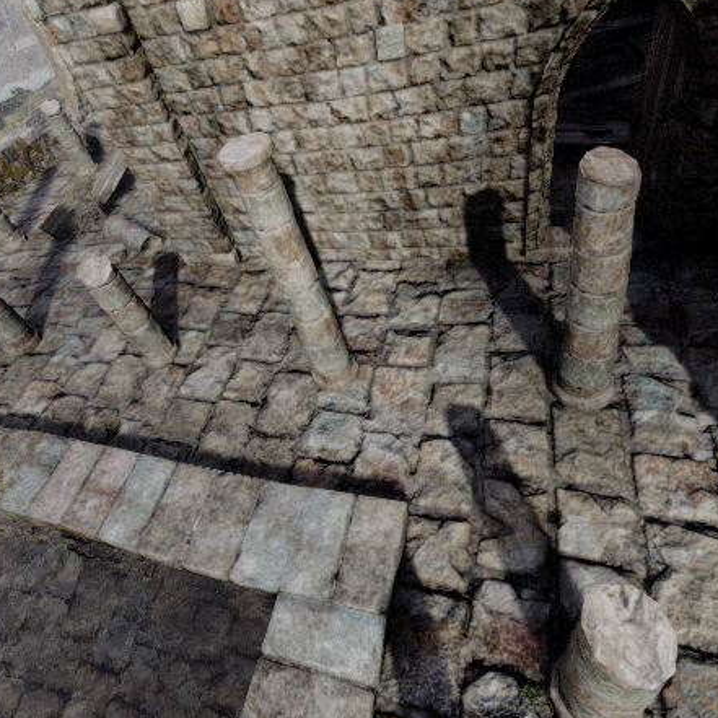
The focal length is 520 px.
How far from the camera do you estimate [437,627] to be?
577 cm

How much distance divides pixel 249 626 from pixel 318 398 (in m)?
3.13

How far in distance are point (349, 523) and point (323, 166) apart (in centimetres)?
562

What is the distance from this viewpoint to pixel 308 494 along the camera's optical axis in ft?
21.9

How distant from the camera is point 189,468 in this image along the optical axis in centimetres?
725

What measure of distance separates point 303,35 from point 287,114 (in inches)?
49.0

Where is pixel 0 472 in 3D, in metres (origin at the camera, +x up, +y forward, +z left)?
(-1.75, 7.80, 5.55)

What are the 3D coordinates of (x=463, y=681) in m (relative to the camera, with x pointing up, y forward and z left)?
(-3.11, 5.44, -0.99)

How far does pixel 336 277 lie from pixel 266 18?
4454 millimetres

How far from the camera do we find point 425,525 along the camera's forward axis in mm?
6459

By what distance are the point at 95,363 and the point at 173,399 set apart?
2195 millimetres

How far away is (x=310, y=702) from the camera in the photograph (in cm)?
524

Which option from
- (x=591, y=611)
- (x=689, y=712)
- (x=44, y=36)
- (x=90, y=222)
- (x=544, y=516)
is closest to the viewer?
(x=591, y=611)

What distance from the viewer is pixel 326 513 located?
6.44 meters

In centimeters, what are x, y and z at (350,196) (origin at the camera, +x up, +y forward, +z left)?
(285, 888, 16)

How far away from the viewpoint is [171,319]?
32.6 feet

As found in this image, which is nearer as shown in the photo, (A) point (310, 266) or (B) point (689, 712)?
(B) point (689, 712)

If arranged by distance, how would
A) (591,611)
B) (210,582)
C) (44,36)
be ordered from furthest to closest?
(44,36)
(210,582)
(591,611)

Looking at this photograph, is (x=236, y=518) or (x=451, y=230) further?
(x=451, y=230)

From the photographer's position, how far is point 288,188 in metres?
9.00

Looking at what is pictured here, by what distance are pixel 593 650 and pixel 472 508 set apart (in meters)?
3.00

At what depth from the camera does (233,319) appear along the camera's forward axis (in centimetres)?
959

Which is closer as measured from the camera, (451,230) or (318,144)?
(318,144)
